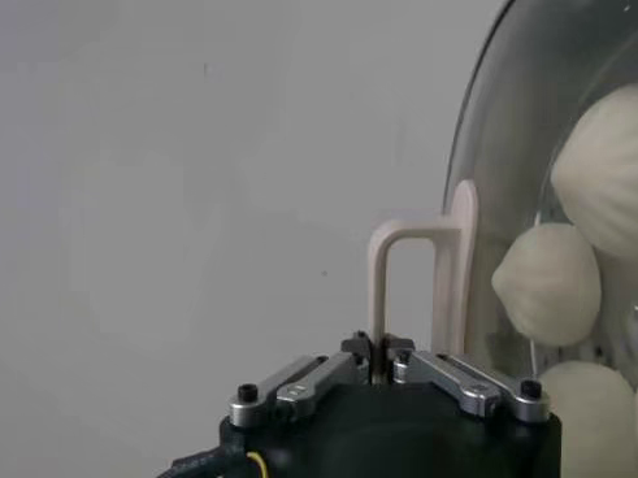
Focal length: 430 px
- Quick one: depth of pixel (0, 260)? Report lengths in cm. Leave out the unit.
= 54.1
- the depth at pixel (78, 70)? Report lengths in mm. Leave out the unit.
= 488
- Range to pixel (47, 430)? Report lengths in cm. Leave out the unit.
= 58.2
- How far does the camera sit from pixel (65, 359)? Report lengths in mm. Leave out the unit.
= 559
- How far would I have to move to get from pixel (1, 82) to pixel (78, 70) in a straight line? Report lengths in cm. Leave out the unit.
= 8.7
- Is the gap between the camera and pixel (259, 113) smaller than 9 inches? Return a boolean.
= False
